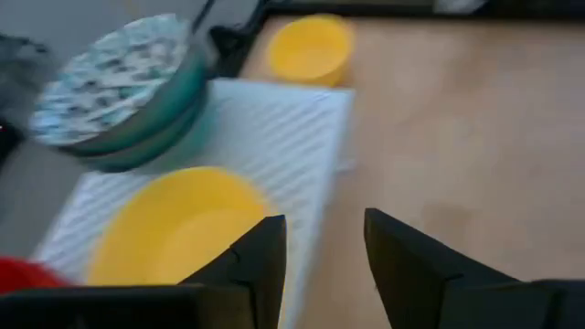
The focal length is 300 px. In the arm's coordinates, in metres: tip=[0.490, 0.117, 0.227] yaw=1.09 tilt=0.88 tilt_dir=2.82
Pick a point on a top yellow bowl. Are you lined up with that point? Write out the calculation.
Top yellow bowl: at (312, 45)
Where the gripper would land if it went straight down: (350, 294)
Gap right in the image ≈ -0.023 m
Gap up in the image ≈ 0.350 m
Image right, in the arm's axes = (cos(yaw), sin(yaw)) = (cos(1.09), sin(1.09)) = (0.462, 0.887)
Image up, in the arm's axes = (-sin(yaw), cos(yaw)) = (-0.887, 0.462)
Move = gap right · image right + gap up · image up = -0.023 · (0.462, 0.887) + 0.350 · (-0.887, 0.462) = (-0.321, 0.141) m
Goal = tip + move = (0.490, 0.117) + (-0.321, 0.141) = (0.169, 0.258) m
Length of the move = √((-0.321)² + 0.141²) = 0.351 m
Lined up (within 0.02 m)? 0.351 ≥ 0.02, so no
